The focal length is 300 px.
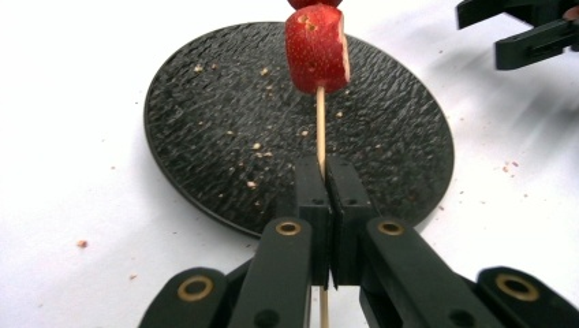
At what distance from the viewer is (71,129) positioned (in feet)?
0.623

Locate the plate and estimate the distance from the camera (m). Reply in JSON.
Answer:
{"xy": [226, 123], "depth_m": 0.198}

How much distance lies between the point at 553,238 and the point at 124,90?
316 mm

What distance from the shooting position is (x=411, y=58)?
1.003 feet

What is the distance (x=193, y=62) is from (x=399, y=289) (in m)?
0.211

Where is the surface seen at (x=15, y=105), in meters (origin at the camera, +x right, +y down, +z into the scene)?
(-0.181, -0.038, 0.194)

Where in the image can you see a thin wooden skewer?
(318, 129)

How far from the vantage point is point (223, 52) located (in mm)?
233

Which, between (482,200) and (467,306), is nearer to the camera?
(467,306)

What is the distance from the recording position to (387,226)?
73mm

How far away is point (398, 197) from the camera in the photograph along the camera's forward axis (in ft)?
0.574

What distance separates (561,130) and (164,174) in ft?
1.103

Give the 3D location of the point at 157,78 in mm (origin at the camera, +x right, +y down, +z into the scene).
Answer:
(-88, -57, 196)

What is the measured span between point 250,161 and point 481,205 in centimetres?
16.1

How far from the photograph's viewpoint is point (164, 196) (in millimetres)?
172

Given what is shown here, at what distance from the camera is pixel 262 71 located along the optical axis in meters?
0.236

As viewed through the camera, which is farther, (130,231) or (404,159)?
(404,159)

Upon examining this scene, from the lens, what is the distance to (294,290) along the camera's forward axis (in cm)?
5.3

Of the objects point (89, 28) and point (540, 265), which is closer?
point (540, 265)
